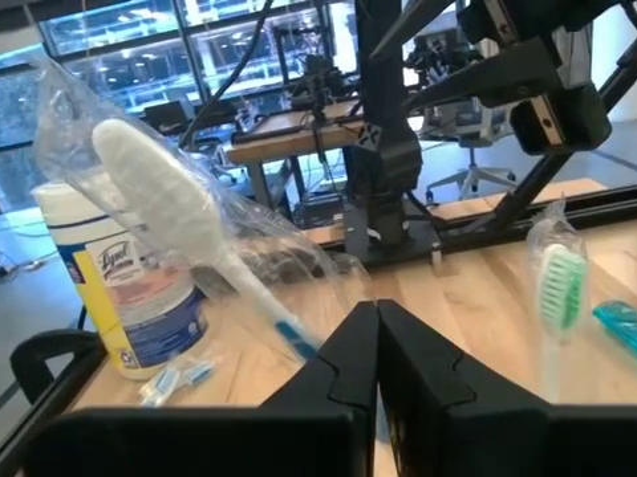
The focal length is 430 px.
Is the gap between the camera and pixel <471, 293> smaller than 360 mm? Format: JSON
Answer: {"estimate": false}
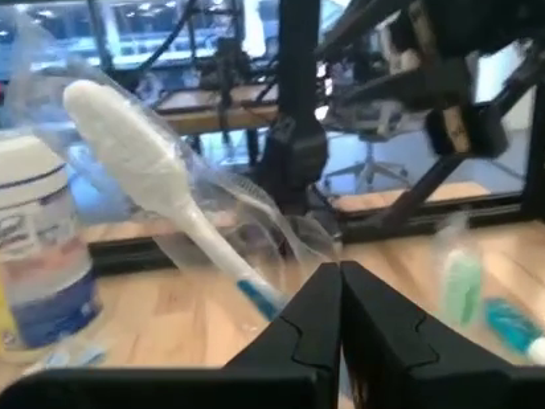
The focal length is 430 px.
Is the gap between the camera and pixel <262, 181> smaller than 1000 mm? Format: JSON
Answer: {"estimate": true}
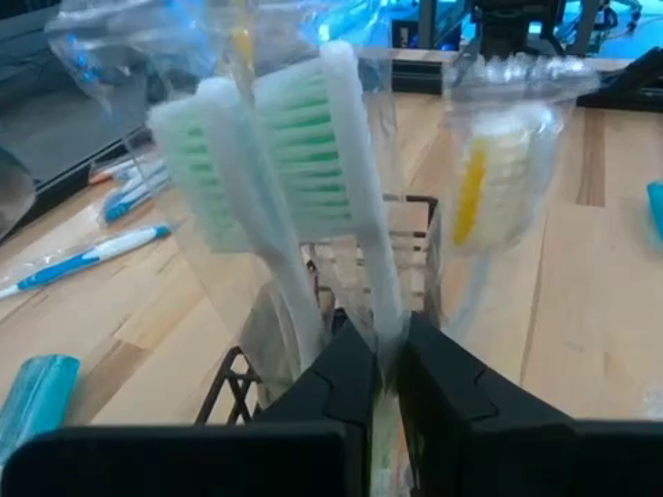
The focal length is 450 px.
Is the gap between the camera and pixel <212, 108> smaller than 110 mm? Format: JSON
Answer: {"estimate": true}
